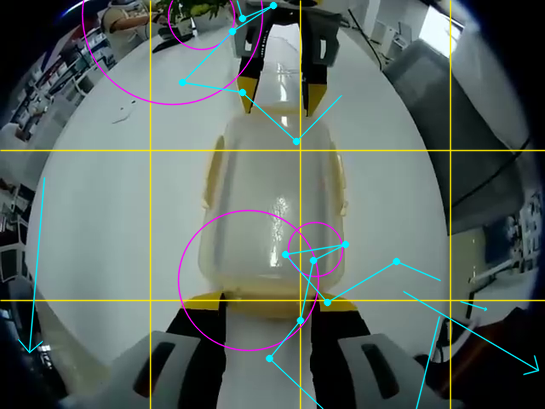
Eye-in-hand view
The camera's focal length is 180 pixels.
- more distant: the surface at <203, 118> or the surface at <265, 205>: The surface at <203, 118>.
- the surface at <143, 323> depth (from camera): 14 cm.
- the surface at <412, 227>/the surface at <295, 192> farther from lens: The surface at <412, 227>.
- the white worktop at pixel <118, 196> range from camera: 19 cm.
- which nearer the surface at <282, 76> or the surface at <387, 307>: The surface at <387, 307>.
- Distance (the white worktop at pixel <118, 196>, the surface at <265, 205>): 21 cm.
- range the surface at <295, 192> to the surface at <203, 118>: 18 cm.
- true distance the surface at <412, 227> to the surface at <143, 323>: 34 cm.
